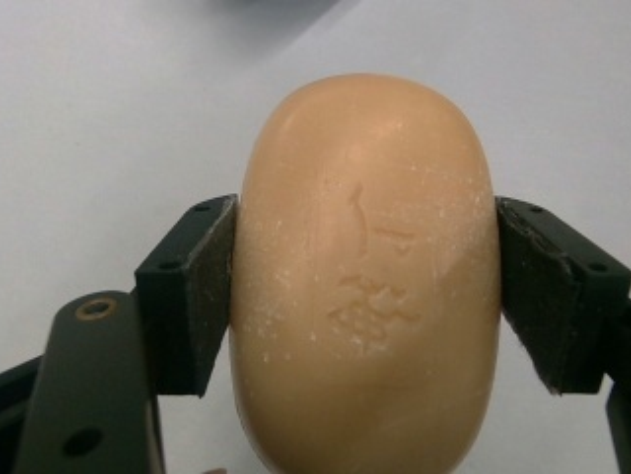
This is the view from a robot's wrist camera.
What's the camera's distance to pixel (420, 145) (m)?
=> 0.083 m.
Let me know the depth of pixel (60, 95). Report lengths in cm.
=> 21.7 cm.
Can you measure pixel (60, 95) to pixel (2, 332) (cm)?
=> 11.4 cm.
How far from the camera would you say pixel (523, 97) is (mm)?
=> 209 mm.
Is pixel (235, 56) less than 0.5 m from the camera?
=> Yes.
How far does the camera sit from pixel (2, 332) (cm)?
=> 18.5 cm.
